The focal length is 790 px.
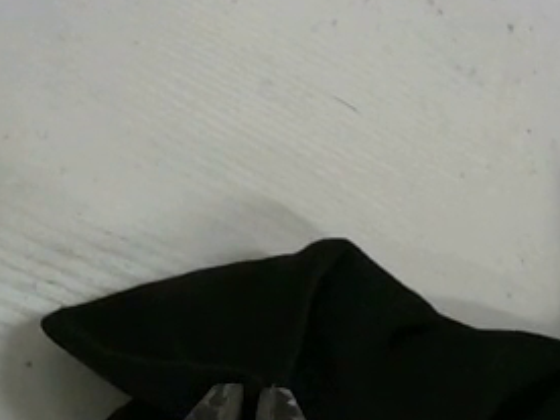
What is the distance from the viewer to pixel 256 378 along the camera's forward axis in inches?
8.78

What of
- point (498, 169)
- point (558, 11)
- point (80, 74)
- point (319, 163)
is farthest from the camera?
point (558, 11)

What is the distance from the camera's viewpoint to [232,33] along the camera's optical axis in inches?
10.60

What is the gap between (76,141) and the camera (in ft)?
0.766

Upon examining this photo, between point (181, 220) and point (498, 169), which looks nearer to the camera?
point (181, 220)

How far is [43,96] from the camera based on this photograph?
0.231 m

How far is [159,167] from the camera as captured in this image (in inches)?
9.67

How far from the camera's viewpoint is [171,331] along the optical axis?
226 mm

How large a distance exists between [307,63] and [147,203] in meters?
0.081

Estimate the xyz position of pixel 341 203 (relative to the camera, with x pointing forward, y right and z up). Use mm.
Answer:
(279, 21, 2)

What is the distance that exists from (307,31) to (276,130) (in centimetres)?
4.0

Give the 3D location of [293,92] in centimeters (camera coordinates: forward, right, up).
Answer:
(27.8, 0.4, 3.9)

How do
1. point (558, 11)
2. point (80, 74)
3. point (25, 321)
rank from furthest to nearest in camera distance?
point (558, 11) → point (80, 74) → point (25, 321)

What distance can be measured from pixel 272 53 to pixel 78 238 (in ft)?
0.313

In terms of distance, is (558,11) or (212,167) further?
(558,11)

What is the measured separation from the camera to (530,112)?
0.340 meters

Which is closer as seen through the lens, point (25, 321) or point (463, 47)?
point (25, 321)

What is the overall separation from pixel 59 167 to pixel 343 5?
0.411 ft

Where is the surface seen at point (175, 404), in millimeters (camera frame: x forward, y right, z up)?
(215, -29, -54)

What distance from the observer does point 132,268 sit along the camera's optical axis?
0.768 feet

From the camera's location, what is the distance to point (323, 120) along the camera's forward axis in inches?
11.11

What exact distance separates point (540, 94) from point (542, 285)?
0.082m

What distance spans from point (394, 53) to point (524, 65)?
7.1cm
